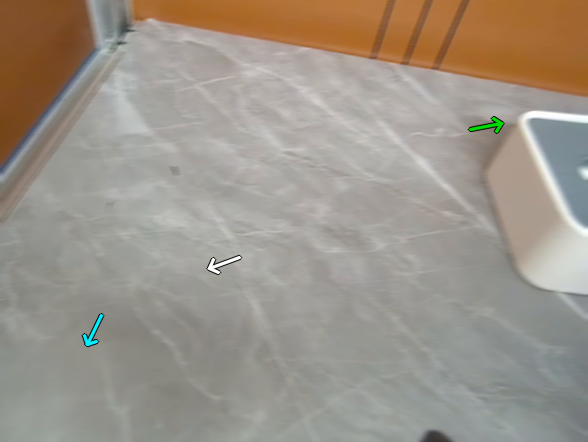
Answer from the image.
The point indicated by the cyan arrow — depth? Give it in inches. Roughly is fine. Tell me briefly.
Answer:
Approximately 11 in.
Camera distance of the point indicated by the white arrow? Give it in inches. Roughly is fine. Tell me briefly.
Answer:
It's 13 in away.
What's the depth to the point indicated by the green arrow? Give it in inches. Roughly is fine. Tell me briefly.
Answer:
Close to 19 in.
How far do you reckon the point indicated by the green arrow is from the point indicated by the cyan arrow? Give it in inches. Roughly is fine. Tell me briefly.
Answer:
Just about 17 in.
